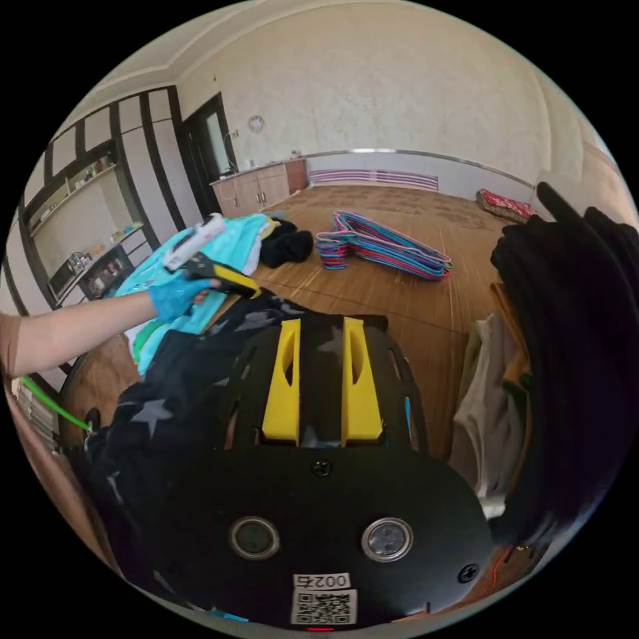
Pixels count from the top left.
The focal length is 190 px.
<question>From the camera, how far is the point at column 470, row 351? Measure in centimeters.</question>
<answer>I'd say 28.1 cm.</answer>
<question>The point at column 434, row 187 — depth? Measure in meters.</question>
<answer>Its depth is about 1.350 m.</answer>
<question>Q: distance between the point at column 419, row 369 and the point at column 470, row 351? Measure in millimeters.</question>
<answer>Estimated: 108 mm.</answer>
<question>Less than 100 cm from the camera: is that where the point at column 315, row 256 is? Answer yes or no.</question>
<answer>Yes</answer>
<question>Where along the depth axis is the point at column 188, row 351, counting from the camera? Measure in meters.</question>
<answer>0.335 m, roughly.</answer>
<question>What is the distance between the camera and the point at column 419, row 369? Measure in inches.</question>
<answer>12.2 in from the camera.</answer>
